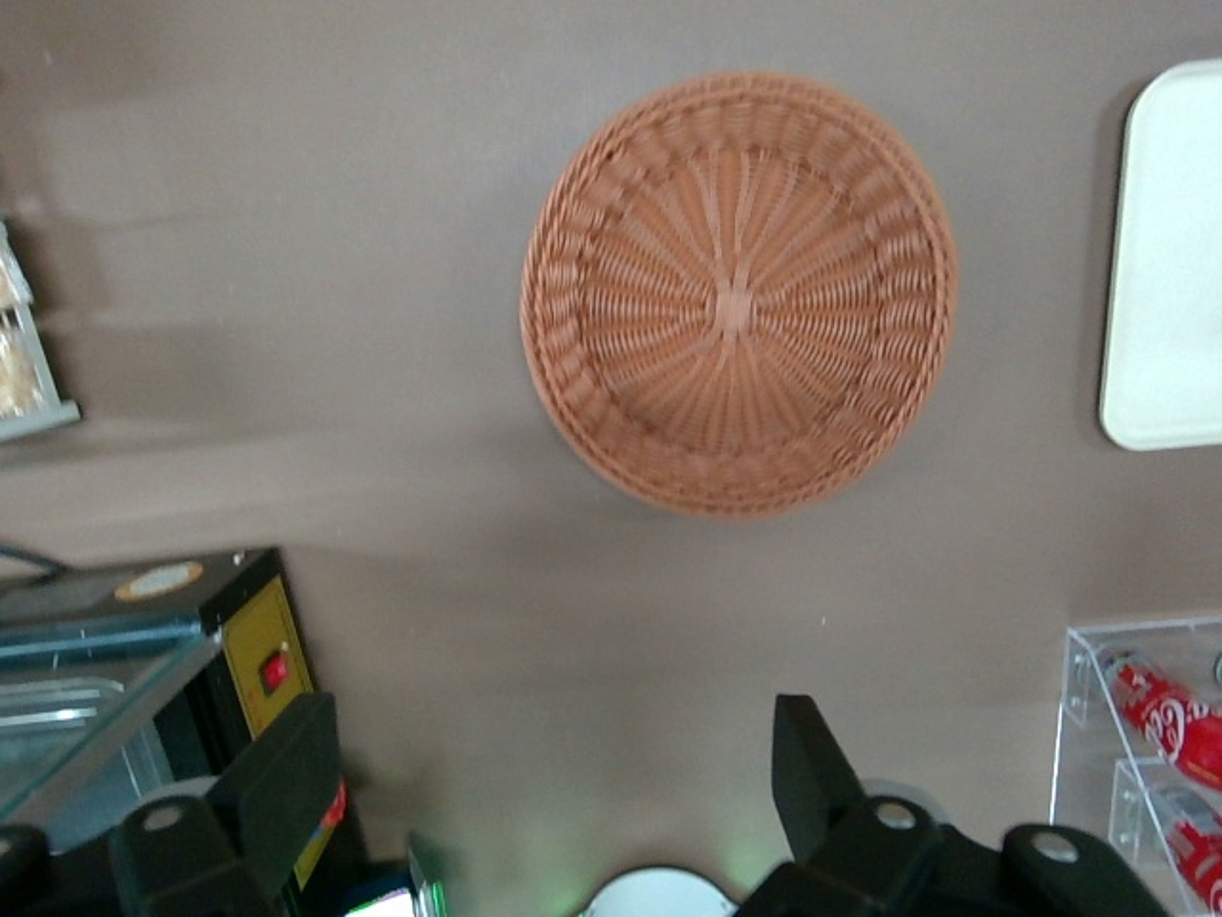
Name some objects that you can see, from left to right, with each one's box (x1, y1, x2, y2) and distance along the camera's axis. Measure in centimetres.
1. black and yellow machine: [0, 548, 365, 917]; 45.7 cm
2. white rack: [0, 224, 80, 441]; 54.6 cm
3. white round object: [115, 562, 204, 602]; 56.8 cm
4. round wicker basket: [521, 73, 957, 516]; 53.9 cm
5. clear plastic container: [1050, 617, 1222, 917]; 65.5 cm
6. white tray: [1100, 59, 1222, 451]; 56.0 cm
7. red soda bottle: [1100, 650, 1222, 791]; 52.5 cm

